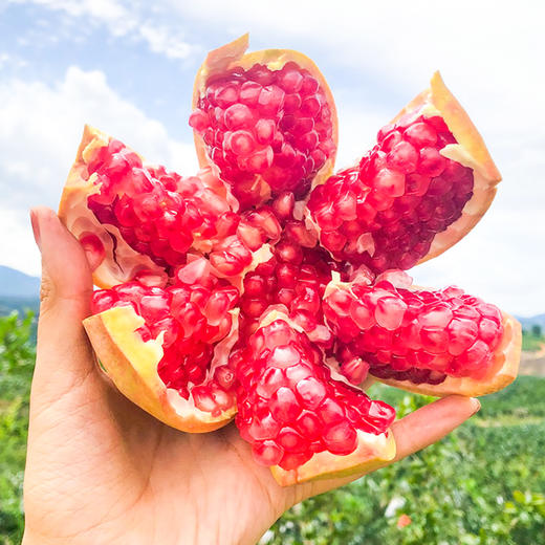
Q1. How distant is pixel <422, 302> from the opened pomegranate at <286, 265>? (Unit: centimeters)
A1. 4.8 cm

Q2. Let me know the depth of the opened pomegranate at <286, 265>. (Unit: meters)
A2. 0.325 m

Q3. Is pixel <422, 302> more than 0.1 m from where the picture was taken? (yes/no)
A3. yes

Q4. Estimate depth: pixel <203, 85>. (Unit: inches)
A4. 12.9 in

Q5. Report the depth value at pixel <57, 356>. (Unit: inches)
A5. 12.1 in

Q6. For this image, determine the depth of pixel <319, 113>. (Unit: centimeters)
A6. 33.5 cm

